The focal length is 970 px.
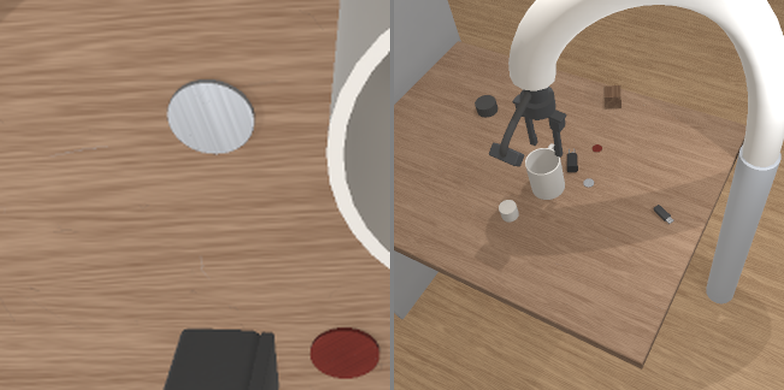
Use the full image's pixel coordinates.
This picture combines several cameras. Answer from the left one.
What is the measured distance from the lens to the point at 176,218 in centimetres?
30.7

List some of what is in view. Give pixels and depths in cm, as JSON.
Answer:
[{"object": "coin", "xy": [210, 116], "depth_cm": 27.8}]

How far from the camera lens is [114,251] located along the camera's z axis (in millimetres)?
319

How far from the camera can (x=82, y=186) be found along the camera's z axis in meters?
0.304

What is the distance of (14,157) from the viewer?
0.989 feet
